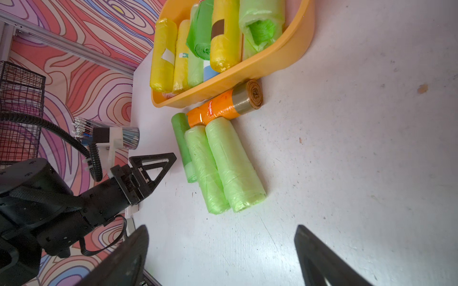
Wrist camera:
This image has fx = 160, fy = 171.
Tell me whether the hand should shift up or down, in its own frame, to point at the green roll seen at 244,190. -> Down
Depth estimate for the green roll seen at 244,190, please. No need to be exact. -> 0.22 m
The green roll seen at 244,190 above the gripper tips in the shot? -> Yes
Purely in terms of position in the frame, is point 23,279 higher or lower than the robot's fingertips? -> Lower
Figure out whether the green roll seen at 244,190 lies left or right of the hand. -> Right
